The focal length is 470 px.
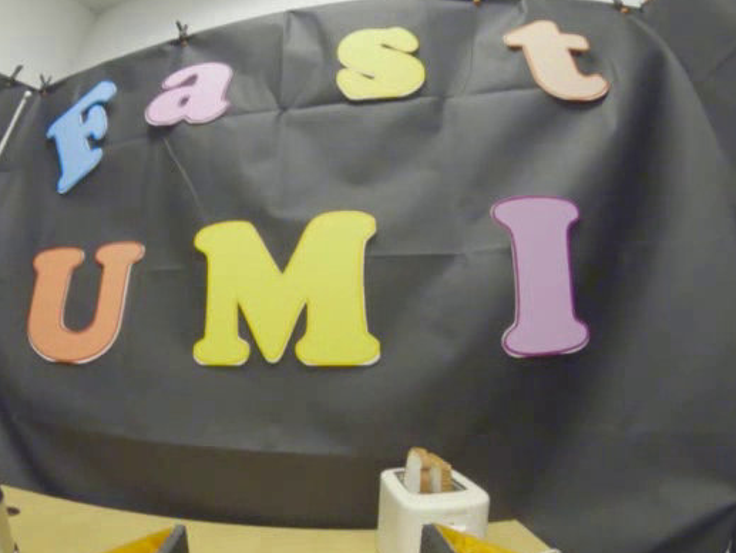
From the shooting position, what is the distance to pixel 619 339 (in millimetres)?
711

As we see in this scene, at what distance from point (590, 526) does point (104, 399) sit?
97.3 cm

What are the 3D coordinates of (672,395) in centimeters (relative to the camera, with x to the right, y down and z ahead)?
(53.7, 19.3, 66.2)

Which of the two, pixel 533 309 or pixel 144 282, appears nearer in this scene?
pixel 533 309

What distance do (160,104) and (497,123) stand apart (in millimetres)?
819

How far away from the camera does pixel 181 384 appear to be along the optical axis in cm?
80.2

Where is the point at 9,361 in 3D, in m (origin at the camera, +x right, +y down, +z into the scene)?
(-0.834, 0.185, 0.846)

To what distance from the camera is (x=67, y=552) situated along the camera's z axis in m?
0.498

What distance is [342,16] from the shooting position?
3.402 feet

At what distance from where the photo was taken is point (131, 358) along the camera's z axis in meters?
0.832

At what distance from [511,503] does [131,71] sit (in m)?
1.572

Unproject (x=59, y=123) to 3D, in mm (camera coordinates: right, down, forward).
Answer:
(-917, -607, 1171)

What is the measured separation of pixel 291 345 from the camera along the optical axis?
2.611ft

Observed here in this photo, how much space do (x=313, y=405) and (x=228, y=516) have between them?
0.297 metres

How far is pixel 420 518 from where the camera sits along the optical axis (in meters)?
0.484

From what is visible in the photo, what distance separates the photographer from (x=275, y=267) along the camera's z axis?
0.841 metres

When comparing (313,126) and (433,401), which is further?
(313,126)

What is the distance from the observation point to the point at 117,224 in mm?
971

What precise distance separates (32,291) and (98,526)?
67.6 cm

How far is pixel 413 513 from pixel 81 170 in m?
1.190
